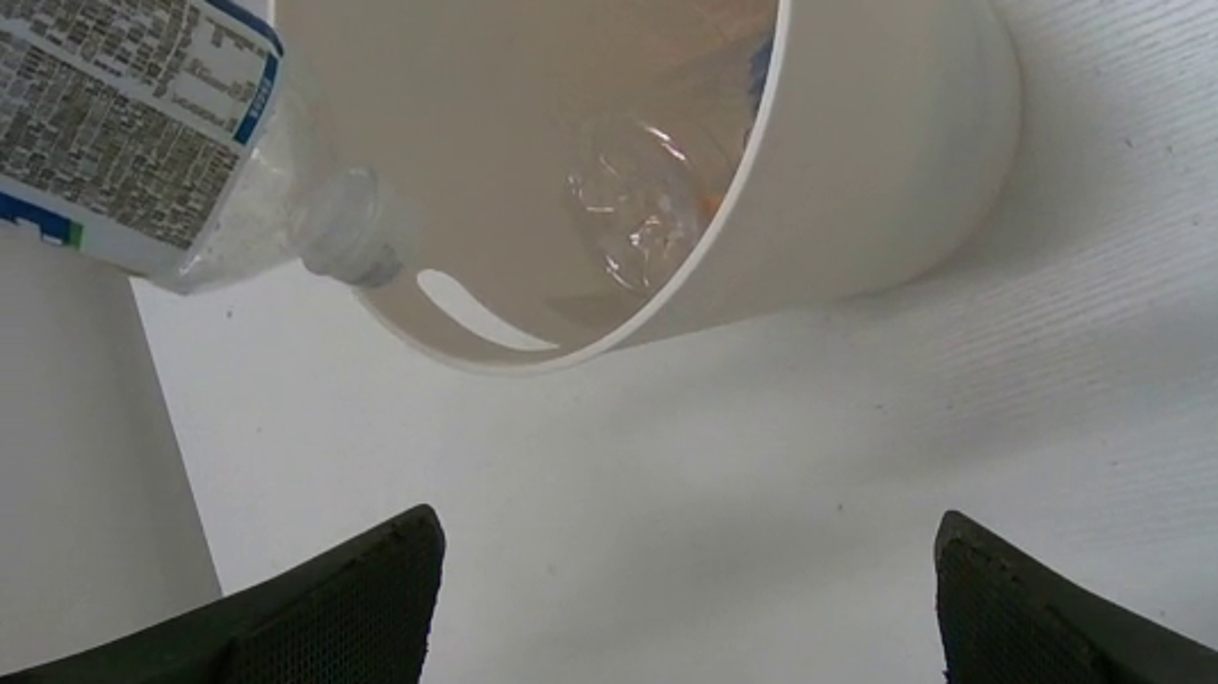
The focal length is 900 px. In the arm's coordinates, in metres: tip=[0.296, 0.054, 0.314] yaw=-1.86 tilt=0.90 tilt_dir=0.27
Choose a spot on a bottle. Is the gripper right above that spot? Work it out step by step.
Bottle: at (137, 62)
Going straight down, the gripper lands at: (1089, 380)
Error right in the image ≈ -0.120 m
Error up in the image ≈ 0.085 m
Image right, in the arm's axes = (cos(yaw), sin(yaw)) = (cos(-1.86), sin(-1.86)) = (-0.285, -0.958)
Image up, in the arm's axes = (-sin(yaw), cos(yaw)) = (0.958, -0.285)
Move = error right × image right + error up × image up = -0.120 × (-0.285, -0.958) + 0.085 × (0.958, -0.285) = (0.116, 0.091) m
Goal = tip + move = (0.296, 0.054) + (0.116, 0.091) = (0.412, 0.145) m
Length of the move = √(0.116² + 0.091²) = 0.147 m
Lined up (within 0.02 m)? 0.147 ≥ 0.02, so no
